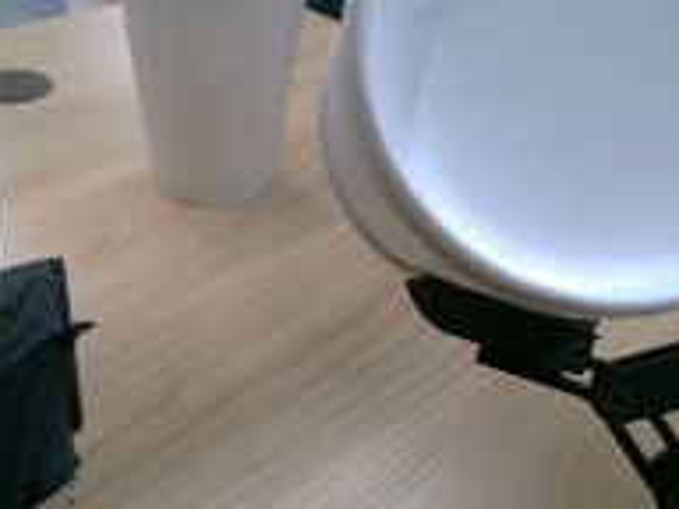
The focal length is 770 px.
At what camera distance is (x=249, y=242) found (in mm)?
349

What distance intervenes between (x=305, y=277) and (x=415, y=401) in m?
0.081

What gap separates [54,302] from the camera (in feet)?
0.312

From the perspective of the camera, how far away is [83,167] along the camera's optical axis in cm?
38.6

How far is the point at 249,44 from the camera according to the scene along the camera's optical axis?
1.044 ft

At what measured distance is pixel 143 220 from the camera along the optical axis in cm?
35.5

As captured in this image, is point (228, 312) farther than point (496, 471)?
Yes

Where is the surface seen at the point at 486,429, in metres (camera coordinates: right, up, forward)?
(0.052, -0.062, 0.269)

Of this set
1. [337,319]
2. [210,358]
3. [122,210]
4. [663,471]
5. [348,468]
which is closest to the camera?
[663,471]

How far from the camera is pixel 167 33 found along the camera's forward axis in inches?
12.33

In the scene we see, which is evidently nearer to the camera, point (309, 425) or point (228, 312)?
point (309, 425)

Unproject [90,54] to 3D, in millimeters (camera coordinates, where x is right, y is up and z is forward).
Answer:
(-162, 130, 503)

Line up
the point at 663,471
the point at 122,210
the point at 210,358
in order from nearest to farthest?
the point at 663,471 < the point at 210,358 < the point at 122,210

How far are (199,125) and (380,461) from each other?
170 mm

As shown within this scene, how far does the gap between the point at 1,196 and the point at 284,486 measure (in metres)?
0.209

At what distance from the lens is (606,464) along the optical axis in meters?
0.262

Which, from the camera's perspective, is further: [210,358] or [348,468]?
[210,358]

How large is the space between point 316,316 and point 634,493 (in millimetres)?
134

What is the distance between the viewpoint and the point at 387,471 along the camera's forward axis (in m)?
0.250

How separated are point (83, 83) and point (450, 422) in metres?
0.320

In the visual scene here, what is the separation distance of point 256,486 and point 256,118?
171 mm

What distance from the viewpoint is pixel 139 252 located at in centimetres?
33.4

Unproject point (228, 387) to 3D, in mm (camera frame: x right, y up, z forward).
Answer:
(-40, -48, 274)
